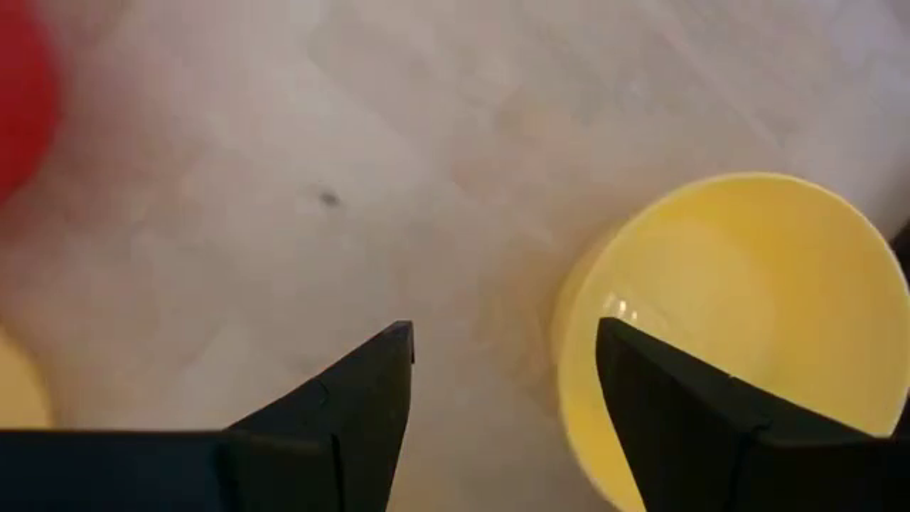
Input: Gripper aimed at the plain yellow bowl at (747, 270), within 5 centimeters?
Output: Nope.
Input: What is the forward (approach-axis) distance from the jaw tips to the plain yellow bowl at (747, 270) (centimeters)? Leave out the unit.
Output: 8
